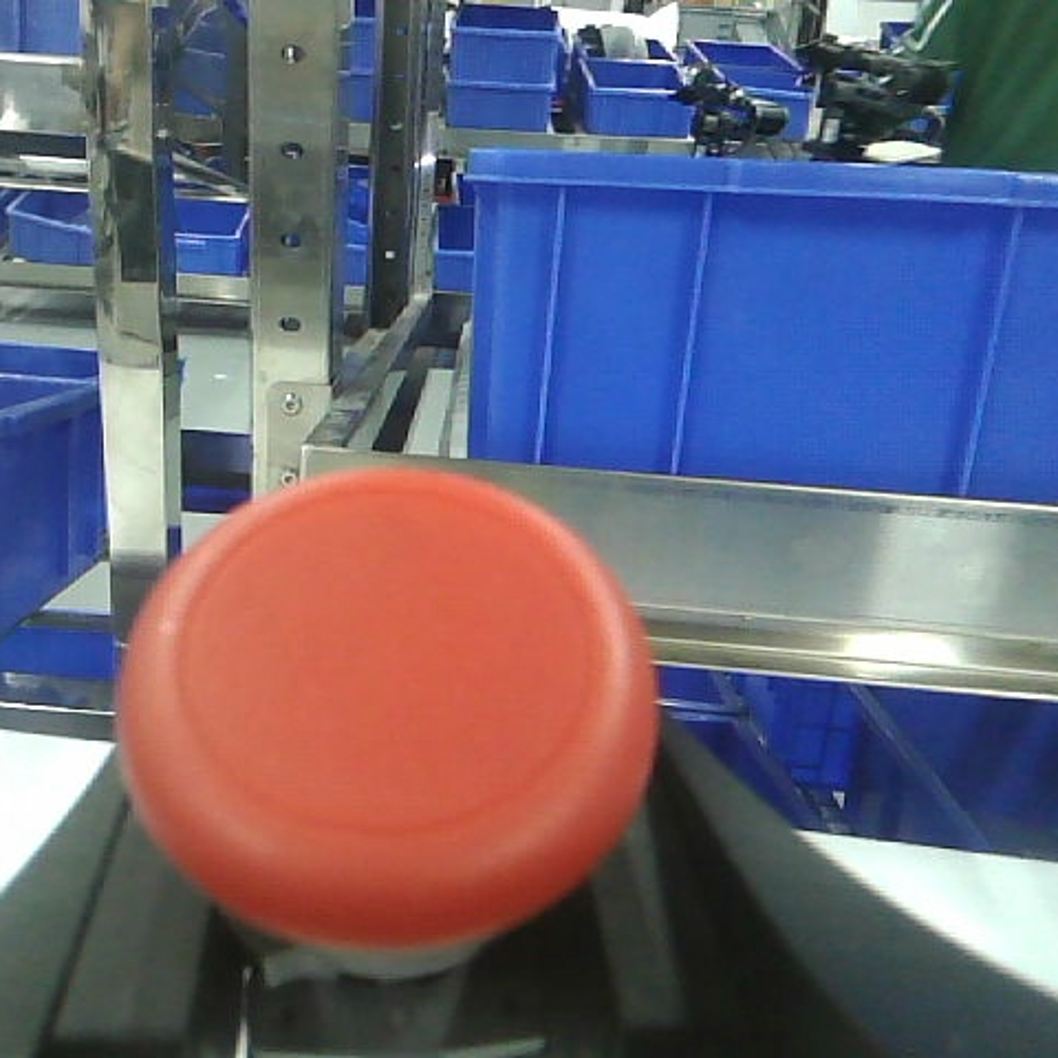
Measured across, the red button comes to 39 millimeters.
